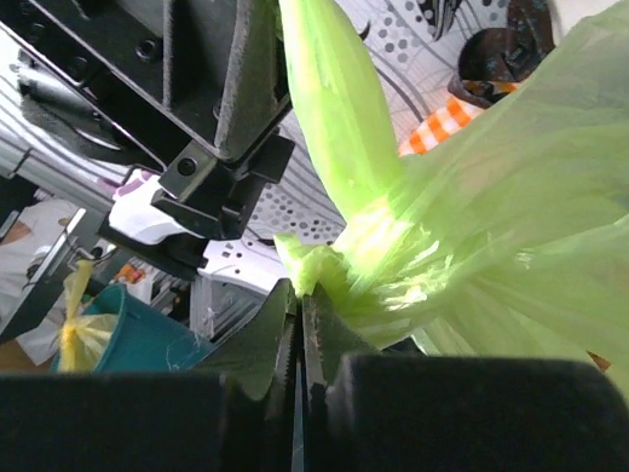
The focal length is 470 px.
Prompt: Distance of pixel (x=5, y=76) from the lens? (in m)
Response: 0.613

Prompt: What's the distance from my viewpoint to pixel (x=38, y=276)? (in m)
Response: 0.902

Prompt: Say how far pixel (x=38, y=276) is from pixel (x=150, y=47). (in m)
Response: 0.900

